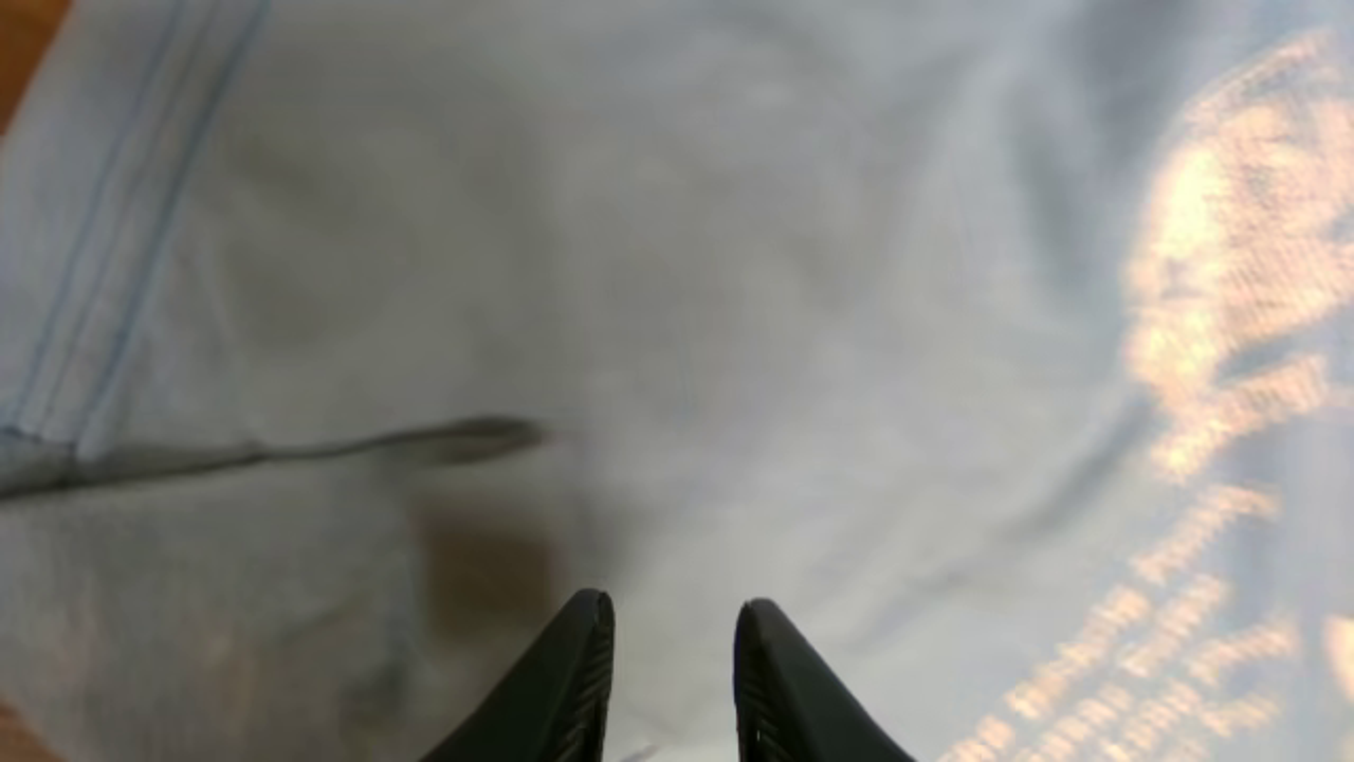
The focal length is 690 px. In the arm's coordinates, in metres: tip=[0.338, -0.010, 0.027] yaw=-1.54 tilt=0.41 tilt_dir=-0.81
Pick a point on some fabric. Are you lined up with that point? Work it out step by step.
Fabric: pixel (743, 255)
Where the gripper would land: (616, 531)
Gap right in the picture ≈ 0.025 m
Gap up in the picture ≈ 0.050 m
Picture right, in the arm's axes = (cos(yaw), sin(yaw)) = (cos(-1.54), sin(-1.54)) = (0.031, -1.000)
Picture up, in the arm's axes = (-sin(yaw), cos(yaw)) = (1.000, 0.031)
Move = gap right × picture right + gap up × picture up = 0.025 × (0.031, -1.000) + 0.050 × (1.000, 0.031) = (0.051, -0.023) m
Goal = tip + move = (0.338, -0.010) + (0.051, -0.023) = (0.389, -0.033) m
Length of the move = √(0.051² + (-0.023)²) = 0.056 m
Lined up (within 0.02 m)? 0.056 ≥ 0.02, so no
